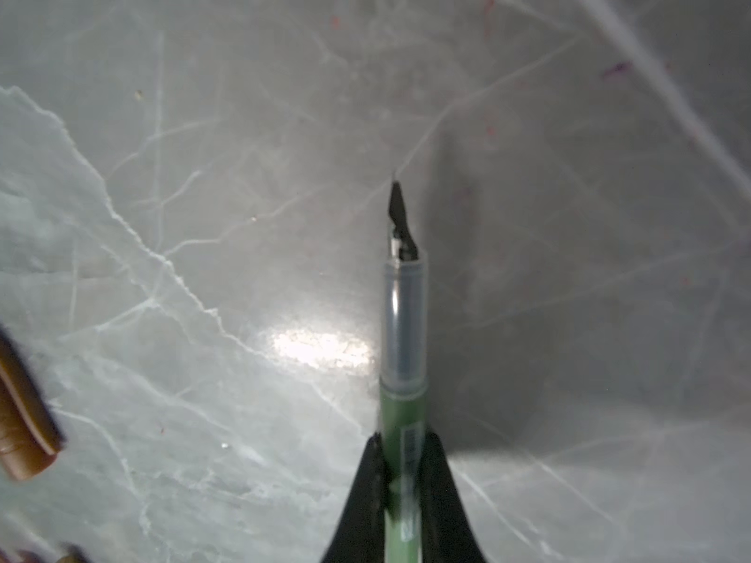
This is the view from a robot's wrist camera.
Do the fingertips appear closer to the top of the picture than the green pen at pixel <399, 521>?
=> yes
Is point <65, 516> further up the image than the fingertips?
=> no
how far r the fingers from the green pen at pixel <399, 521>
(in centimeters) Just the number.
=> 1.6
